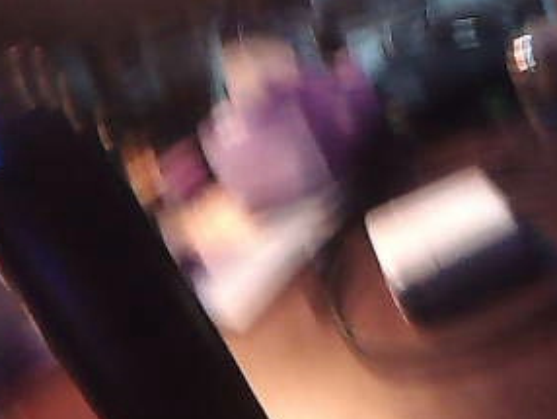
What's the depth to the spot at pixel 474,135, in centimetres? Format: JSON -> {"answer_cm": 66.5}
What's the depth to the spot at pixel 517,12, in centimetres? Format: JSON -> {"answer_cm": 92.4}
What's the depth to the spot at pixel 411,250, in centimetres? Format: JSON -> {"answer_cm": 47.9}
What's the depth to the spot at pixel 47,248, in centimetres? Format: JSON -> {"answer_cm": 38.2}
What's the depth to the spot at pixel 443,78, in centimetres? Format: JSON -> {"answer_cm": 71.8}
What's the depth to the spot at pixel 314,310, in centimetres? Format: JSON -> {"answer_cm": 53.7}
